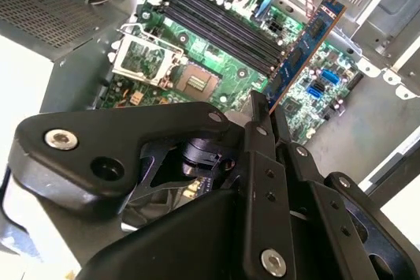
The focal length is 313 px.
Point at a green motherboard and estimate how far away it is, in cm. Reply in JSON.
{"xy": [226, 80], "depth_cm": 36.1}
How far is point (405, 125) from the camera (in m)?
0.266
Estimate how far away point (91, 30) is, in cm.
26.4
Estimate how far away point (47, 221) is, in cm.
6.4
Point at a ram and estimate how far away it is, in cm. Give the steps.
Location: (308, 50)
Edge pixels: (268, 103), (336, 1)
Size in the image = sqrt((336 - 268)^2 + (103 - 1)^2) = 123 px
True size: about 5.6 cm
Distance from the camera = focal length * true size / size in the image = 313 * 5.6 / 123 = 14.3 cm
